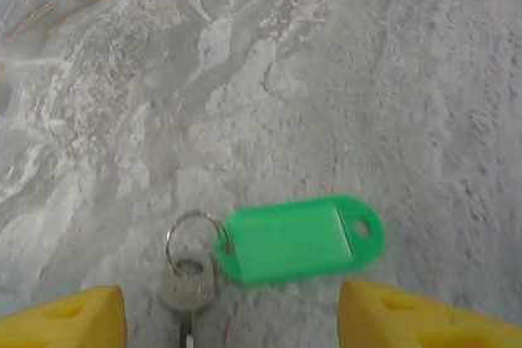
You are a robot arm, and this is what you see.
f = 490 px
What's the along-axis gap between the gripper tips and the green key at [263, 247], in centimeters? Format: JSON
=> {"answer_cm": 3.7}
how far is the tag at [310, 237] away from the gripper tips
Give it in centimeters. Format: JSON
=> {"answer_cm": 4.9}
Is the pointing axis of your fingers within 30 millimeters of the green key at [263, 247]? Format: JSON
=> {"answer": true}
